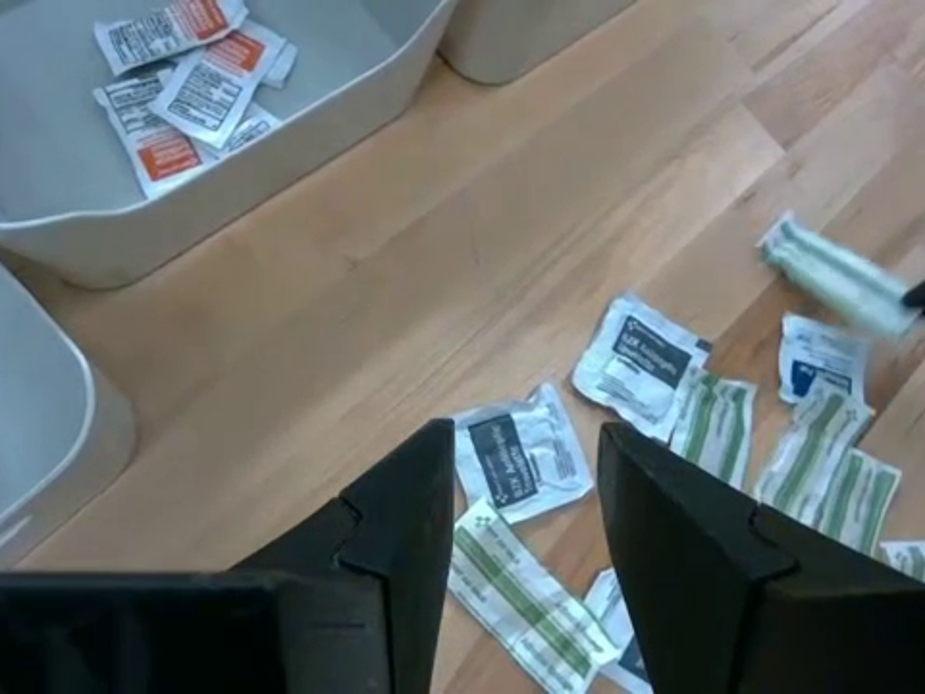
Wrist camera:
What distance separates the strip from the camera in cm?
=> The estimated depth of the strip from the camera is 32.2 cm.
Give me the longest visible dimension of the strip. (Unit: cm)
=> Judging from the image, the strip is about 9.4 cm long.
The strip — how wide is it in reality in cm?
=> The real width of the strip is roughly 2.9 cm.
